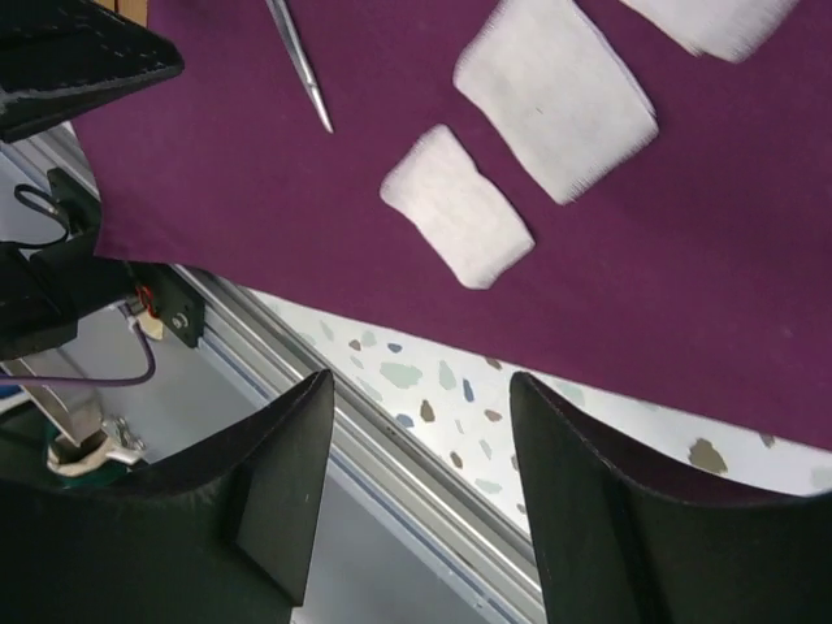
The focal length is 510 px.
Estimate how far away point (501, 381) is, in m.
0.27
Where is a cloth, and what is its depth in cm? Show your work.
Location: (541, 72)
Endpoints: (501, 133), (607, 46)
Apparent size = sqrt((607 - 501)^2 + (133 - 46)^2) = 137 px
Real size ≈ 4.8 cm
Distance from the camera = focal length * real size / apparent size = 510 * 4.8 / 137 = 17.9 cm
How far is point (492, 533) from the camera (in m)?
0.36
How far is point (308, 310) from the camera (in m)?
0.34
